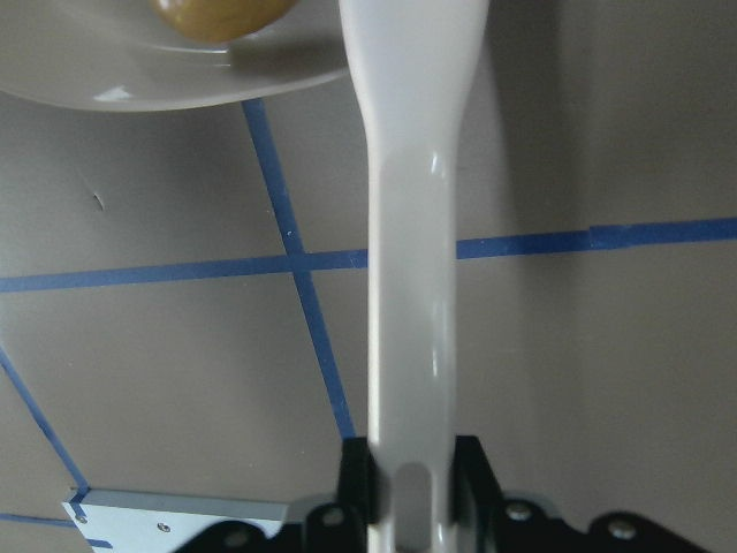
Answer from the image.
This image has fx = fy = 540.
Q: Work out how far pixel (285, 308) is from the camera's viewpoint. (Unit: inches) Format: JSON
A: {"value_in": 11.2}
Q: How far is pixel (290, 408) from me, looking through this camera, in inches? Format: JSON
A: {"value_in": 12.7}
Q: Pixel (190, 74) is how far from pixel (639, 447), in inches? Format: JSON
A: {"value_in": 11.2}
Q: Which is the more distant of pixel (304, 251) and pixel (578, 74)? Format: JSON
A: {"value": "pixel (304, 251)"}
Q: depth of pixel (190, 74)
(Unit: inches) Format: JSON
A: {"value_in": 9.1}
